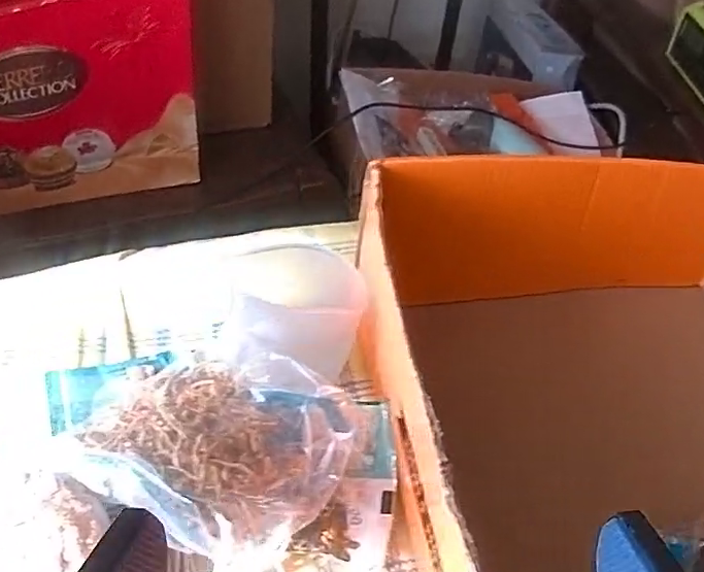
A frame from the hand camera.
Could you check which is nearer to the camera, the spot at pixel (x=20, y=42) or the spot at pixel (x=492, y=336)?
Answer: spot at pixel (x=492, y=336)
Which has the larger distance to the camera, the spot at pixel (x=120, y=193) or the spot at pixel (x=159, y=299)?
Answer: spot at pixel (x=120, y=193)
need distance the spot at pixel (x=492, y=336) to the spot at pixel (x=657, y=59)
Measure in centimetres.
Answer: 56.1
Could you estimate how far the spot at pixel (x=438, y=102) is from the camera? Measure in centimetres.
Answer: 73.0
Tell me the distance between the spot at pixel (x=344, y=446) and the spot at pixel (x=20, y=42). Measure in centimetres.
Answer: 48.0
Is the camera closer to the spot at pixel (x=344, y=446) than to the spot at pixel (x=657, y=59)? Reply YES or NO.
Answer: YES.
